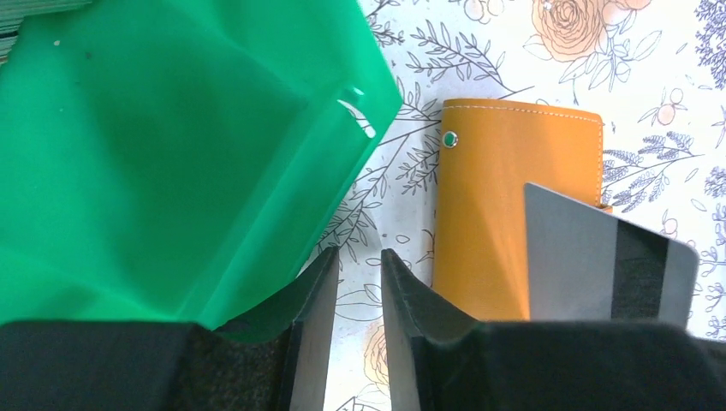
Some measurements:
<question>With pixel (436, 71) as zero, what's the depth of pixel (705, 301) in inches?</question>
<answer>The additional distance from the camera to pixel (705, 301), beyond pixel (436, 71), is 2.4 inches.</answer>
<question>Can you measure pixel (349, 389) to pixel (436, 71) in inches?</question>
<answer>The actual distance between pixel (349, 389) and pixel (436, 71) is close to 5.6 inches.</answer>
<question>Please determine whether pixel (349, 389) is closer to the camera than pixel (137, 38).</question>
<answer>No</answer>
